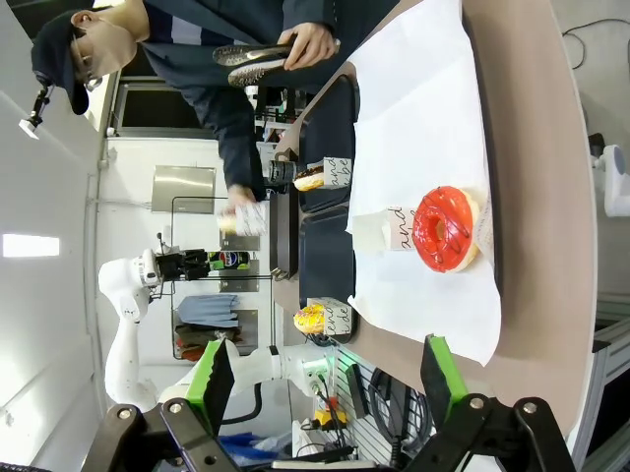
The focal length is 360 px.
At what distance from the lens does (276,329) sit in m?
4.375

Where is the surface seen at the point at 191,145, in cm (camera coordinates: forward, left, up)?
(412.2, 153.8, 121.4)

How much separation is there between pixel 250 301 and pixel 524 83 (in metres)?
4.240

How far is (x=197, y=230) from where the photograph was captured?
412.4 centimetres

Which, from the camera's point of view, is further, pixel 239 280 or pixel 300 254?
pixel 239 280

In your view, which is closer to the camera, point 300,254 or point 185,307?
point 300,254

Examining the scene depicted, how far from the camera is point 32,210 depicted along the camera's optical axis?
7.565 ft

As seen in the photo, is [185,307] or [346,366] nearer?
[346,366]

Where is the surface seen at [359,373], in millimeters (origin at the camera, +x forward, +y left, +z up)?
(930, -121, -357)

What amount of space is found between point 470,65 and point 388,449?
0.836 m

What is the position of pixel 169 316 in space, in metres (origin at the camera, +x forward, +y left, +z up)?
(3.964, 1.745, -0.876)

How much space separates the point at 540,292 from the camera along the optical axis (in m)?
0.269

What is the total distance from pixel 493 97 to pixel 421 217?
15.4cm

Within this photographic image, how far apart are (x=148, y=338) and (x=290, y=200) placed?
3649 millimetres

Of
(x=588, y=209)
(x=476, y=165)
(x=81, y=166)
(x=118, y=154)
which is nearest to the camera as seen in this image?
(x=588, y=209)

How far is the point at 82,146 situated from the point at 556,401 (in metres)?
4.211

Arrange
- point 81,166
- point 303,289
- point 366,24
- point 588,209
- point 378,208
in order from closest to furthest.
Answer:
point 588,209, point 378,208, point 366,24, point 303,289, point 81,166

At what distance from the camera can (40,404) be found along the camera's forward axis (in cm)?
207.8

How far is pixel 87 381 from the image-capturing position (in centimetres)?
308.5

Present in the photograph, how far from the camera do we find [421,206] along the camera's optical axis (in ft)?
1.248

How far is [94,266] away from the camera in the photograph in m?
3.557

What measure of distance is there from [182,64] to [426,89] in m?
0.586

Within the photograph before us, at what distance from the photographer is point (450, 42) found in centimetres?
34.0
